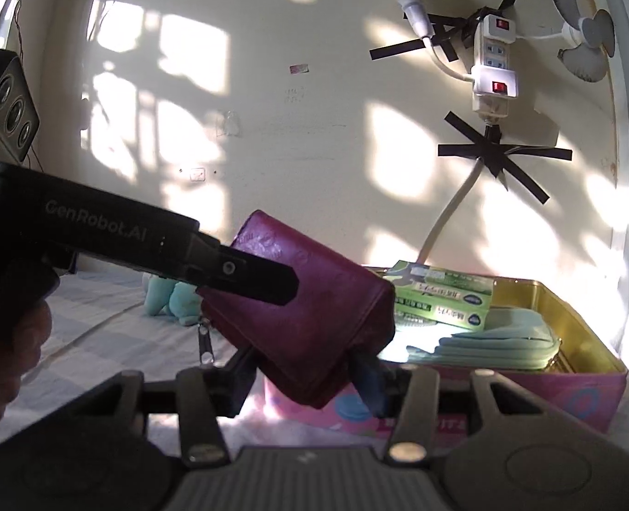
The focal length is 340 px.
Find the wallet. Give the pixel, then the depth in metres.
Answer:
(312,324), 0.136 metres

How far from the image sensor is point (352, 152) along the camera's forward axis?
0.53 meters

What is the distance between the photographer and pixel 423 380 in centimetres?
8.6

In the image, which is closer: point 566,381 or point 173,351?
point 566,381

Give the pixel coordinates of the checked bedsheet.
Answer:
[115,324]

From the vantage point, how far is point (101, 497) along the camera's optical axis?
0.04m

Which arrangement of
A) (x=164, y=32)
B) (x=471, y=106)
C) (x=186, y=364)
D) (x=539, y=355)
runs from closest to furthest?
(x=539, y=355)
(x=186, y=364)
(x=471, y=106)
(x=164, y=32)

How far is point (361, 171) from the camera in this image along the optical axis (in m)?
0.54

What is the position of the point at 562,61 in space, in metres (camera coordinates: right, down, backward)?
(0.425, -0.339, -0.400)

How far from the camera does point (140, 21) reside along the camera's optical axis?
0.56 m

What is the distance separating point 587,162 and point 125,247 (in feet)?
2.10

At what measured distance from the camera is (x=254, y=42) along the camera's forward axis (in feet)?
1.72

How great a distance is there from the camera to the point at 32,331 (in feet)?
0.34

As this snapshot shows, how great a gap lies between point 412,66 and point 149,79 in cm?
51.5

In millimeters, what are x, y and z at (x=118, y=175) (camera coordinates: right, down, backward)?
(-433, -184, -658)

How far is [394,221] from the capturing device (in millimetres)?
540

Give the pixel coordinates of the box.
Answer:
[593, 388]

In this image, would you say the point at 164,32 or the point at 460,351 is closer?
the point at 460,351

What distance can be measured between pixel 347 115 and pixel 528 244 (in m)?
0.36

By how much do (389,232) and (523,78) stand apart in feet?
1.18
